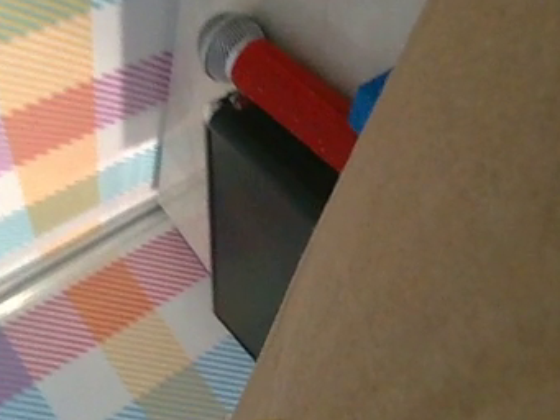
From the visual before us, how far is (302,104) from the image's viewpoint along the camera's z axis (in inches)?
16.24

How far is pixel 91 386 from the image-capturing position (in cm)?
80.8

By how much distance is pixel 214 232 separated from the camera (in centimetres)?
55.8

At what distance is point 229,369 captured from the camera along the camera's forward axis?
2.805 ft

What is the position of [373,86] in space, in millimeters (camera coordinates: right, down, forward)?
(53, -70, 365)

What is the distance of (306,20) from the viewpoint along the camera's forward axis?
42.3 centimetres

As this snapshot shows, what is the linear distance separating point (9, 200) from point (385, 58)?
0.455 metres

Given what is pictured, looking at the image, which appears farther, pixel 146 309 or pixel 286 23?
pixel 146 309

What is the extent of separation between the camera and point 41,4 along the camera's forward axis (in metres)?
0.468

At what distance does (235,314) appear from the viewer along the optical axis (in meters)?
0.617

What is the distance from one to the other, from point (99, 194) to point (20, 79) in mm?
278

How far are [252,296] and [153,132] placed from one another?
0.891ft

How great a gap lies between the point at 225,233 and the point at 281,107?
0.151m

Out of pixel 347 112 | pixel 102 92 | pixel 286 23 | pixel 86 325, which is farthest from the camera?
pixel 86 325

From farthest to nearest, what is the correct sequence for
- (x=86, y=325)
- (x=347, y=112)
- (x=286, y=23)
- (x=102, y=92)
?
1. (x=86, y=325)
2. (x=102, y=92)
3. (x=286, y=23)
4. (x=347, y=112)

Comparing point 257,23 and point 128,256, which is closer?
point 257,23

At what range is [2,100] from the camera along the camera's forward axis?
531 millimetres

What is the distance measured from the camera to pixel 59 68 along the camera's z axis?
54.3 centimetres

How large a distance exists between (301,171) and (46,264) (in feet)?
1.736

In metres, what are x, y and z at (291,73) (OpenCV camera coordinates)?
(0.008, -0.089, 0.421)

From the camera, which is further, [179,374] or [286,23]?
[179,374]

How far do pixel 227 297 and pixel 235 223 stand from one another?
0.416ft

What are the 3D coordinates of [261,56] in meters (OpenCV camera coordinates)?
(-0.012, -0.103, 0.433)
